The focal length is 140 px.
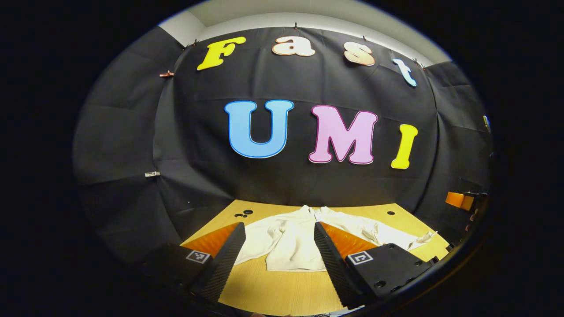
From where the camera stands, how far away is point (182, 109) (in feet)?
2.038

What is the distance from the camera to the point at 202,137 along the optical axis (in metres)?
0.677

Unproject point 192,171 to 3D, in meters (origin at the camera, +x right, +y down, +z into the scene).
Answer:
(-0.533, 0.068, 0.720)

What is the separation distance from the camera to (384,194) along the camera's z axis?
0.683m

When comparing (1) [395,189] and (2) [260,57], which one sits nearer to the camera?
(2) [260,57]

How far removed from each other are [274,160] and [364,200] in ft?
1.926

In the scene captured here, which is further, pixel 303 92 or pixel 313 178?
pixel 313 178

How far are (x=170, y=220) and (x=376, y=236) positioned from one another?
3.418ft

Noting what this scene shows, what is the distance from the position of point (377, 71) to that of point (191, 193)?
1.379 meters

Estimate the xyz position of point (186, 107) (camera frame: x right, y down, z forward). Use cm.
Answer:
(-54.9, -35.4, 61.9)

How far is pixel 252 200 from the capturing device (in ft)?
2.554

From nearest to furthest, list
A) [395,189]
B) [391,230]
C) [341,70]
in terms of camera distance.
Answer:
1. [391,230]
2. [341,70]
3. [395,189]

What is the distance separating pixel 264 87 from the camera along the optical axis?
23.26 inches

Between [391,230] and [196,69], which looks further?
[196,69]

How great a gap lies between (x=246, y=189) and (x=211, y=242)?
2.253 ft

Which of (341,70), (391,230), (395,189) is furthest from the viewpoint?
(395,189)

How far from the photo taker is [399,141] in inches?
23.43

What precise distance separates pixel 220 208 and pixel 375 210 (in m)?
0.950

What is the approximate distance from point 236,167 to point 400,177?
973mm

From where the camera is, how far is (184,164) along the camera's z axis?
692 mm

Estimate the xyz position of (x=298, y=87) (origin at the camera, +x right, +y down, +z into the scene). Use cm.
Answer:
(8.0, -40.6, 58.8)

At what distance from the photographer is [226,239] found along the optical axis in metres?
0.101

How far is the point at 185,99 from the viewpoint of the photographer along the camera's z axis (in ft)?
1.979
